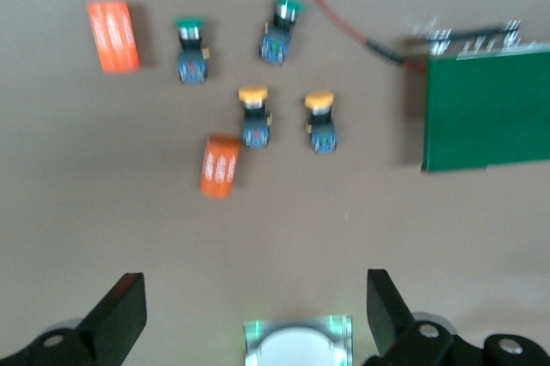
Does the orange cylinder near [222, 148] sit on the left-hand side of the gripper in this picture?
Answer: Yes
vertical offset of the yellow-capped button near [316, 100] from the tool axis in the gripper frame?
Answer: 8.2 centimeters up.
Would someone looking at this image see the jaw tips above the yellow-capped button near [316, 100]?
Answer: No.
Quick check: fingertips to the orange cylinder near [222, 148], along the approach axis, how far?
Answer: Roughly 34.7 centimeters.
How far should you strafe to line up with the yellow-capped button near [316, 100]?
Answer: Just about 5.5 centimeters to the right.
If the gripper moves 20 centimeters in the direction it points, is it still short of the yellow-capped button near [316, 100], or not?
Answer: Yes
